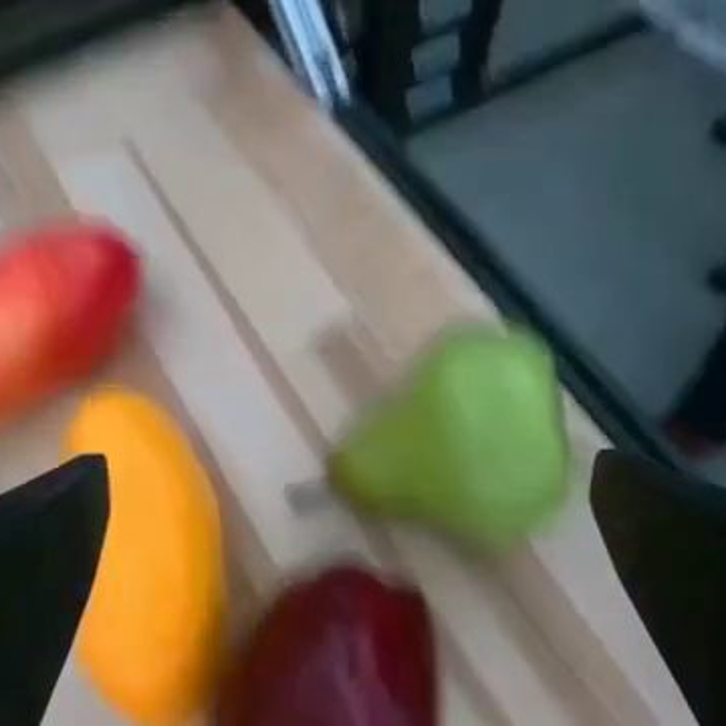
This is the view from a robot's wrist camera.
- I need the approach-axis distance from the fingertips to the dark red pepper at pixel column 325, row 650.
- Roughly 4.9 cm.
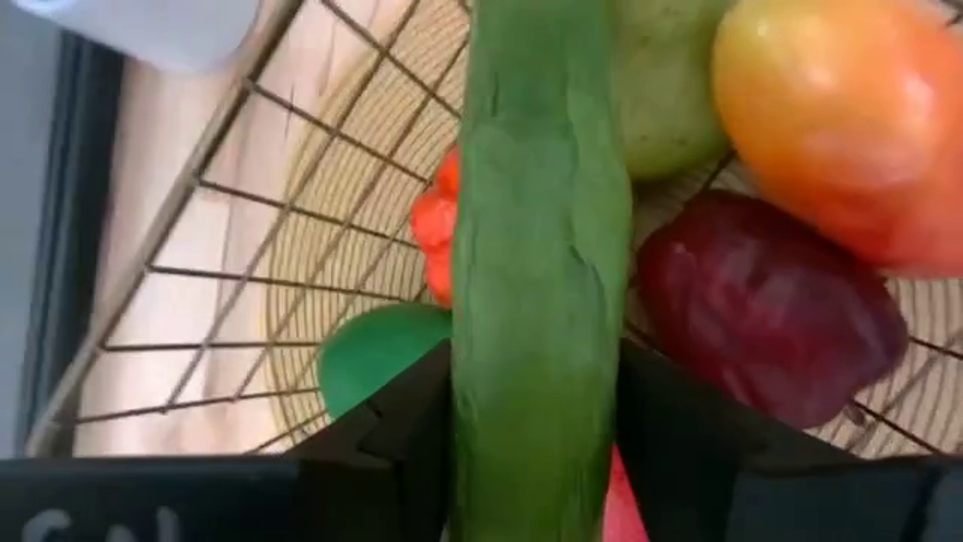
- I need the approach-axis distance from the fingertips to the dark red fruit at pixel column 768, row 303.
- Roughly 3.3 cm.
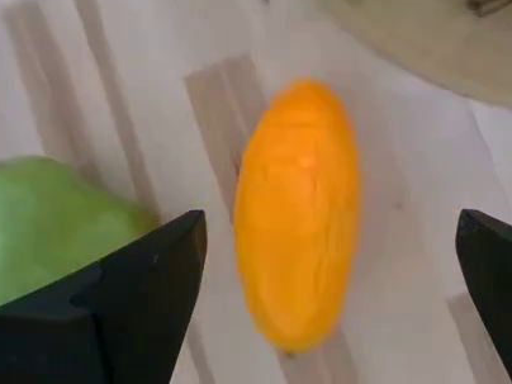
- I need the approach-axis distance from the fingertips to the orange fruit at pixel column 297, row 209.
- Roughly 4.8 cm.
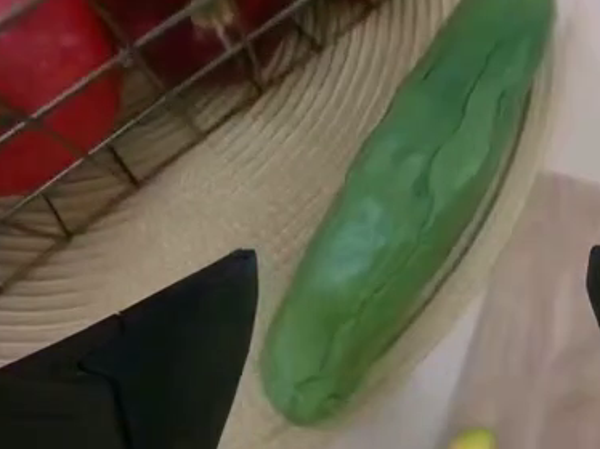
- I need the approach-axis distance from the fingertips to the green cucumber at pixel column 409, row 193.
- Roughly 3.4 cm.
